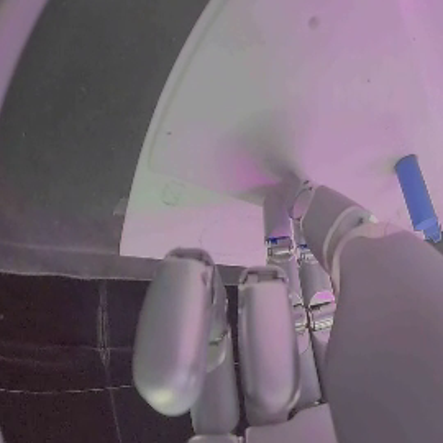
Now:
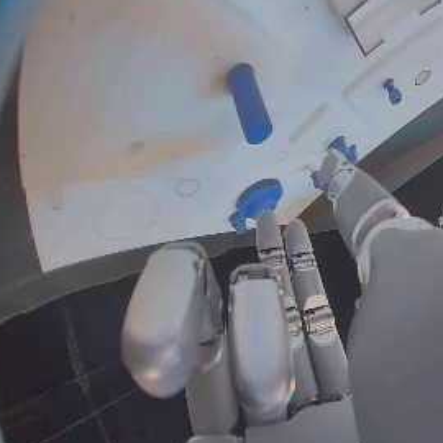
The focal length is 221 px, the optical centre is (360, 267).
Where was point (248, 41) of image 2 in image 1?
[419, 133]
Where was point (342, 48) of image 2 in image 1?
out of view
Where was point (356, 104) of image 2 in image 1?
out of view
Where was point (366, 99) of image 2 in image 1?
out of view
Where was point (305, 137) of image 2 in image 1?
hidden
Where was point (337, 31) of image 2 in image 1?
out of view
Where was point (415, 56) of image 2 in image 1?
out of view
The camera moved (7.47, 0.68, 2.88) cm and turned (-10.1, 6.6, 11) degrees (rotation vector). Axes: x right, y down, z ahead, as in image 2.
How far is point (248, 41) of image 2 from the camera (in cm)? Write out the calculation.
In image 1: (419, 133)
Lens distortion: too large to triangulate
Depth by eye ≈ 9.6 cm
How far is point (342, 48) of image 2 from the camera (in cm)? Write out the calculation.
In image 1: out of view, so can't triangulate
Depth by eye ≈ 13.9 cm
